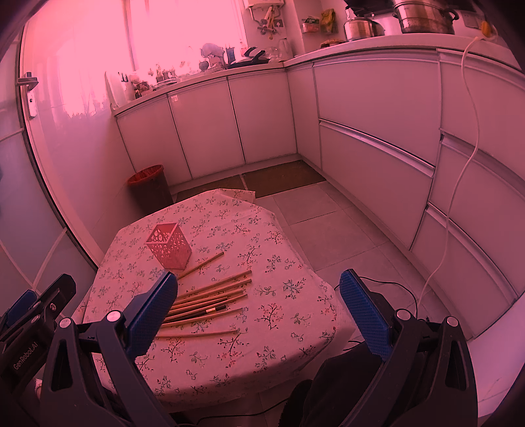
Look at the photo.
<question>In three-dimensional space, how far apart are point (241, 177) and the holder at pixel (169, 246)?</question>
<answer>110.1 cm</answer>
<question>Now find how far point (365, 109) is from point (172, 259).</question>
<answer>79.9 cm</answer>
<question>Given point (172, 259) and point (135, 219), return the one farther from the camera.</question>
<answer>point (135, 219)</answer>
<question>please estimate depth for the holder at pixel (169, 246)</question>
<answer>42.9 cm</answer>
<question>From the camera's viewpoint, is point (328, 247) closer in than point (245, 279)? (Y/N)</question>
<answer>N</answer>
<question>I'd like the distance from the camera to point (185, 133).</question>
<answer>121.5 cm</answer>
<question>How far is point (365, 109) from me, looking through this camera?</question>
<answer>59.8 cm</answer>
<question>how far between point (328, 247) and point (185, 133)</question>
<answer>112.0 cm</answer>
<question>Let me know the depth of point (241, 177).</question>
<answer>146.7 cm</answer>
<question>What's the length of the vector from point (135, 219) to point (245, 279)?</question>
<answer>105.2 cm</answer>
